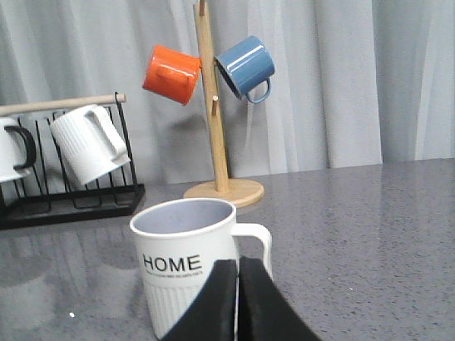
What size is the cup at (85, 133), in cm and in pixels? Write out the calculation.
Actual size ≈ 10.3 cm
Opposite edges: (73, 110), (106, 172)
Size in pixels = √((106 - 73)² + (172 - 110)²) = 70 px
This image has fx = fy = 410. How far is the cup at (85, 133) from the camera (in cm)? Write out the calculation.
Depth = focal length × actual size / size in pixels = 410 × 10.3 / 70 = 60.3 cm
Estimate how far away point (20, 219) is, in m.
0.641
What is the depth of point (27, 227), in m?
0.635
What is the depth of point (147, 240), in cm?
29.1
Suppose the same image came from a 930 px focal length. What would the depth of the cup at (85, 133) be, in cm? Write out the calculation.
Depth = focal length × actual size / size in pixels = 930 × 10.3 / 70 = 136.8 cm
